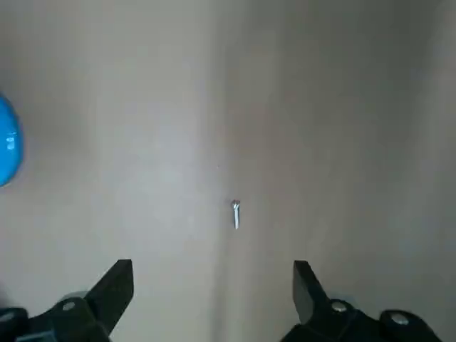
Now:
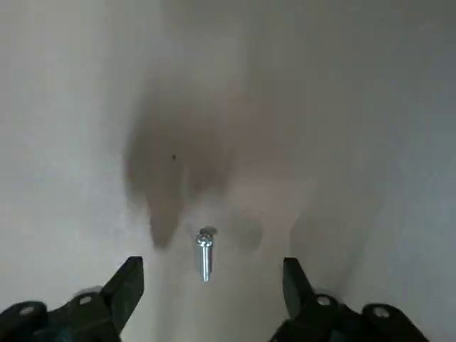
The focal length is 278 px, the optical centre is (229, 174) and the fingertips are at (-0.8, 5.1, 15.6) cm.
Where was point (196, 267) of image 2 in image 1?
[230, 221]
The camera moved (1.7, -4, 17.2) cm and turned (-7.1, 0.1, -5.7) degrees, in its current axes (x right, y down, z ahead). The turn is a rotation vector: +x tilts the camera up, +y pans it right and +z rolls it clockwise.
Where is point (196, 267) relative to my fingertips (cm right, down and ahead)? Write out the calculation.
In image 1: (230, 221)
Lens distortion: small
Corrected for the turn = (230, 221) rotated by (7.1, -0.1, 5.7) degrees = (227, 186)
Disparity in y = 186 − 267 = -81 px
Pixels from centre = 186 − 174 = 12 px
Depth = (focal length × move down − pixels from centre × move ahead) ÷ disparity = (278 × (-4) − 12 × 17.2) ÷ (-81) = (-1112 − 206.4) ÷ (-81) = -1318.4 ÷ (-81) = 16.3 cm
Right of the camera = (x − centre x) × depth ÷ focal length = (196 − 229) × 16.3 ÷ 278 = -1.9 cm
Down from the camera = (y − centre y) × depth ÷ focal length = (267 − 174) × 16.3 ÷ 278 = 5.5 cm
Offset = (right, down, depth) − fingertips = (-1.9, 5.5, 16.3) − (-0.8, 5.1, 15.6) = (-1.1, 0.4, 0.7) cm
If I closed now, would that point be between the fingertips? maybe
